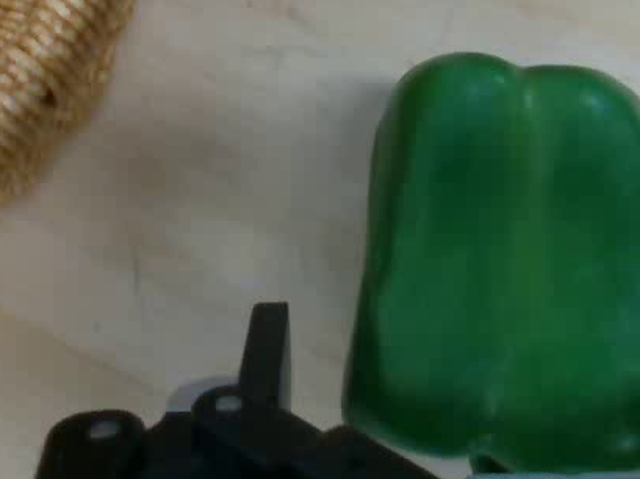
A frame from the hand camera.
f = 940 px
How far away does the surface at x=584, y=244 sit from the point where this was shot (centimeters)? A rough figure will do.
~16cm
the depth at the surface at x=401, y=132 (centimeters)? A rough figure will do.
~17cm
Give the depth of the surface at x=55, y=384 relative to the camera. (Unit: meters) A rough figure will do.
~0.23m
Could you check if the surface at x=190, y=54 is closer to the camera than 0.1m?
No
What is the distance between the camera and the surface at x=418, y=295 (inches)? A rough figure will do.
~6in
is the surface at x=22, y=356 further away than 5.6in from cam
Yes
